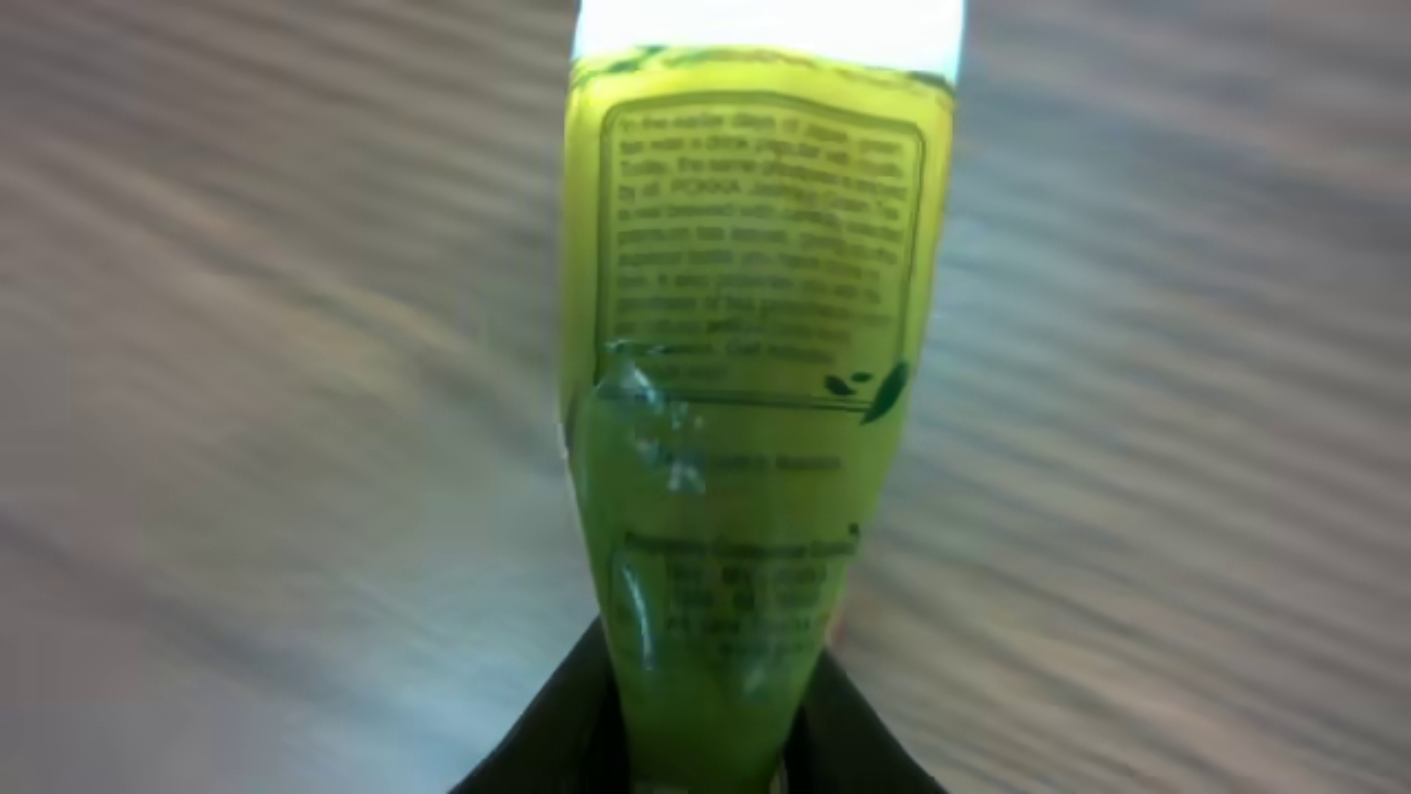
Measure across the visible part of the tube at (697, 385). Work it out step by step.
Physical size ≈ 3.5 cm
Edges: (562, 374), (905, 403)
Apparent size = √((905 - 562)² + (403 - 374)²) = 344 px
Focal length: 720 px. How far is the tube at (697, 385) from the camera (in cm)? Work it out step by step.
Depth = focal length × physical size / apparent size = 720 × 3.5 / 344 = 7.3 cm
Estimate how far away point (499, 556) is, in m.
0.137
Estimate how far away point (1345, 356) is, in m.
0.126
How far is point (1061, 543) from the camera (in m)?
0.132
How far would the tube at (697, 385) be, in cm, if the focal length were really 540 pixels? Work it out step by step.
Depth = focal length × physical size / apparent size = 540 × 3.5 / 344 = 5.5 cm
